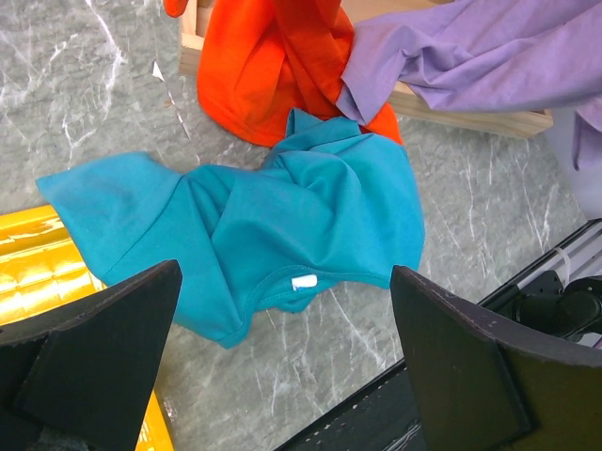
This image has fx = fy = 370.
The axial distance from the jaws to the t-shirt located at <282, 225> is 13 cm.
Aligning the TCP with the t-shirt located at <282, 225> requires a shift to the left.
